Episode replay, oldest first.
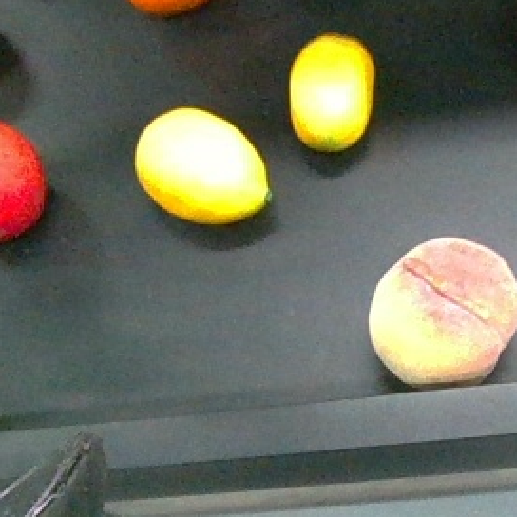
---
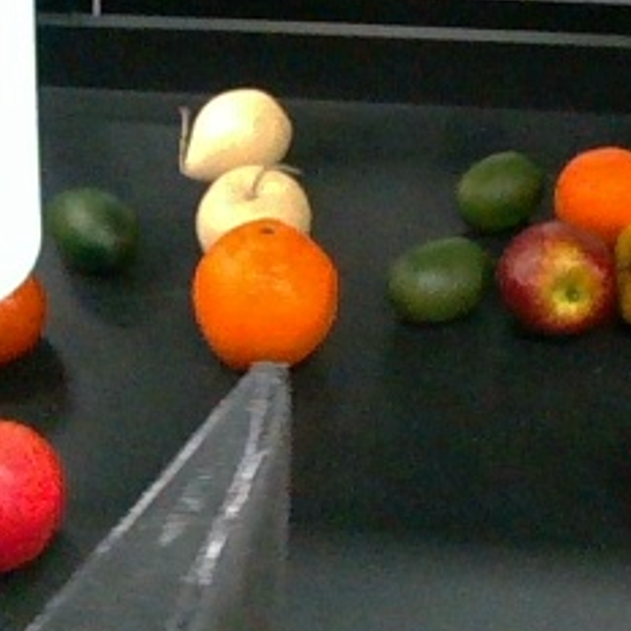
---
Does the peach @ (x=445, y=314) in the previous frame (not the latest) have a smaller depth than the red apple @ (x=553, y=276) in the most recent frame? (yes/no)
yes
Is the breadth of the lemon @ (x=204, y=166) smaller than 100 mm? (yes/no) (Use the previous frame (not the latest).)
yes
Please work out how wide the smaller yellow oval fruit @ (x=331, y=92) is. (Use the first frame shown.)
roughly 55 mm
